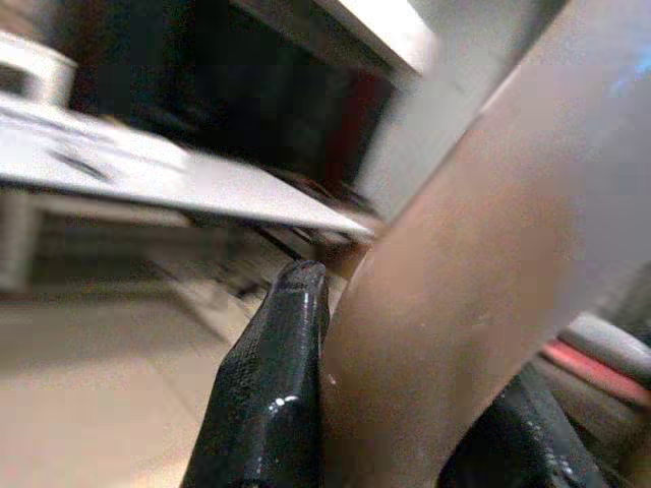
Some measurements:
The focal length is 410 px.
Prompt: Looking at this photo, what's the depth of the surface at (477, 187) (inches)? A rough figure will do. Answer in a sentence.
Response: The surface at (477, 187) is at a depth of 3 inches.

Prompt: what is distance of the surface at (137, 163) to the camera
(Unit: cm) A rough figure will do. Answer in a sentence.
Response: The camera is separated from the surface at (137, 163) by 93 centimeters.

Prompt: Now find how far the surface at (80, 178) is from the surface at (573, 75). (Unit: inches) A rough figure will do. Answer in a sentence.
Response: The real-world distance between the surface at (573, 75) and the surface at (80, 178) is approximately 33 inches.

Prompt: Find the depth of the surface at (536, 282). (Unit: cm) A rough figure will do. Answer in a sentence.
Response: From the viewpoint of this photo, the surface at (536, 282) is 7 centimeters away.

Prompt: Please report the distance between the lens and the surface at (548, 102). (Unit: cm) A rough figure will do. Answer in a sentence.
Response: The estimated depth of the surface at (548, 102) from the camera is 7 centimeters.

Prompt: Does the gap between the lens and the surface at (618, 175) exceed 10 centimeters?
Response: No.

